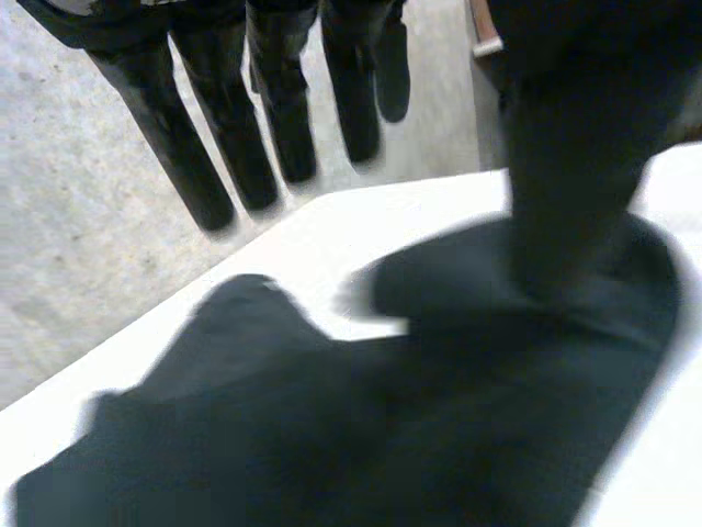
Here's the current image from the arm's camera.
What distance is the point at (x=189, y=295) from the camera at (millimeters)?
777 mm

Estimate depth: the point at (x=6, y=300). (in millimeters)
620 mm

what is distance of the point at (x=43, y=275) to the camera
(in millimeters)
653 mm

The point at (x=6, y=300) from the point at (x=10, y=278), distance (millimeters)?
32 mm

